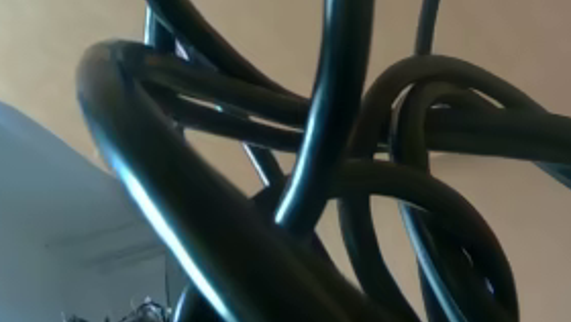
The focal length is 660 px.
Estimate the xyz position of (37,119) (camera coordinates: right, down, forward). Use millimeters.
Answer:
(-298, -50, 767)

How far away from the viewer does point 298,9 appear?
655mm

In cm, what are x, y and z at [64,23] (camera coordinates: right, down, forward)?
(-21.9, -13.5, 62.6)

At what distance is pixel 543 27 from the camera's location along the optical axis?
75.0cm

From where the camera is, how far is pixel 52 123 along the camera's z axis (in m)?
0.781

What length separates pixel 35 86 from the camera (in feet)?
2.336

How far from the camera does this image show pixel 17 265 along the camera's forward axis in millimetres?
3812

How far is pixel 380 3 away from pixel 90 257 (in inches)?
152.09

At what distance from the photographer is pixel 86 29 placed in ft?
2.099

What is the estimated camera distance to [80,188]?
12.136ft

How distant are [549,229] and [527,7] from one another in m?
0.422

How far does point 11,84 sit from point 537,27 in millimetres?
582

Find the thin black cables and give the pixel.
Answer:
(337, 149)

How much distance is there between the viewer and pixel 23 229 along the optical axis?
3.885 m
